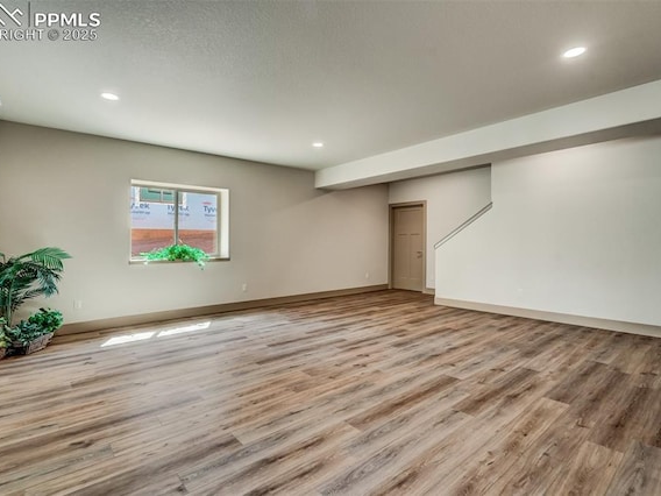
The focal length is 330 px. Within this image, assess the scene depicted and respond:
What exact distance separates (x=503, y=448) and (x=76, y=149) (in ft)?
19.2

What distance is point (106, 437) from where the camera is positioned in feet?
7.02

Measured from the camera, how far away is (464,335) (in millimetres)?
4465

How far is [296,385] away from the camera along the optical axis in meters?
2.90

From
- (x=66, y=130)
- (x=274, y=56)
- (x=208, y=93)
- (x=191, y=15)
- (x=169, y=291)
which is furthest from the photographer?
(x=169, y=291)

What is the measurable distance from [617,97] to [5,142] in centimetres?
710

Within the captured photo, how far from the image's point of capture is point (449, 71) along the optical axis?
9.95ft

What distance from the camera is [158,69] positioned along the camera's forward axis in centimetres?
293

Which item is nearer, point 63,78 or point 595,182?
point 63,78

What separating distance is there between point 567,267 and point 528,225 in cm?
86

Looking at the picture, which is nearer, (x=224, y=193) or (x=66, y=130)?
(x=66, y=130)

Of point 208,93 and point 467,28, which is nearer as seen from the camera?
point 467,28

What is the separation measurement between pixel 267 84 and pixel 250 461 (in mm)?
3124

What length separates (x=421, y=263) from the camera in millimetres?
8221

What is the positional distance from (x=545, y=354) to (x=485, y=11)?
3437 millimetres

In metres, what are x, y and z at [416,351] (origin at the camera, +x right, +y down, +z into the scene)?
(0.98, 1.18, 3.82)

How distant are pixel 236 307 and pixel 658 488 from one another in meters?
5.57

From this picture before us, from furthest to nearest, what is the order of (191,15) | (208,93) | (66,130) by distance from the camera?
(66,130) → (208,93) → (191,15)

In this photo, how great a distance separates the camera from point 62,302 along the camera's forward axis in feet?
14.6

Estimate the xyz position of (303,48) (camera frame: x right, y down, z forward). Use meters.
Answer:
(-0.22, -1.59, 2.64)

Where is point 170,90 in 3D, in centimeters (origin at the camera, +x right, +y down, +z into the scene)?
(-161, -159, 332)

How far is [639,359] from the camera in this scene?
3597 millimetres

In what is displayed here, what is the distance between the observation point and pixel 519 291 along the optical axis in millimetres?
5641
